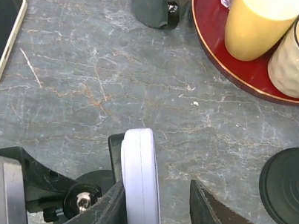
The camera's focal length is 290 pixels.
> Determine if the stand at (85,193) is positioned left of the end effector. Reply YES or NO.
YES
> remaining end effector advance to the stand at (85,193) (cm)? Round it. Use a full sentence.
The axial distance from the jaws to the stand at (85,193) is 3 cm.
